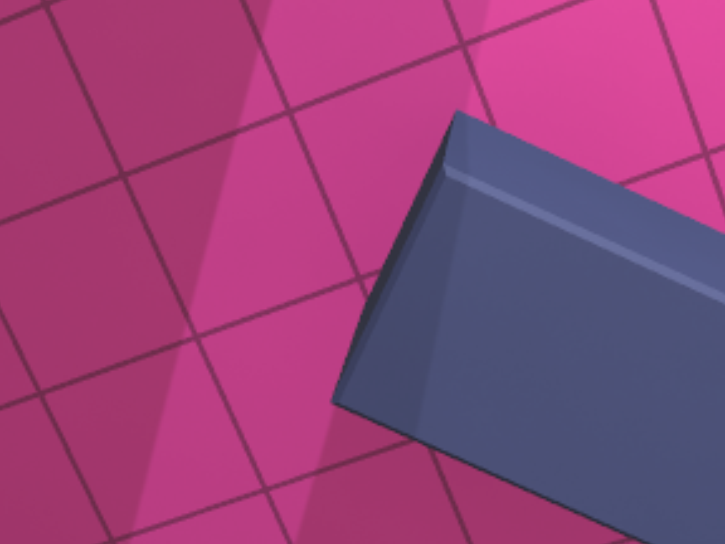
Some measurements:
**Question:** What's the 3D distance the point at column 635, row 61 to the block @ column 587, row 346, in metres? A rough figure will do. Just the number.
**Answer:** 0.06

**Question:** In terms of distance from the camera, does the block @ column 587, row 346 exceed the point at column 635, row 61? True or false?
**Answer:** False.

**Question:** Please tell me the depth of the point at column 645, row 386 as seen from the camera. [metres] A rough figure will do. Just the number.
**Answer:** 0.18

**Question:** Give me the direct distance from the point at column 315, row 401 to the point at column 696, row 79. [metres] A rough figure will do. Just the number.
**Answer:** 0.09

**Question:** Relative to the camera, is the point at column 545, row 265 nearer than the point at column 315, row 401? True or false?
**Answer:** True.

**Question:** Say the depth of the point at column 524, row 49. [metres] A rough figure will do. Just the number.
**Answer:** 0.21

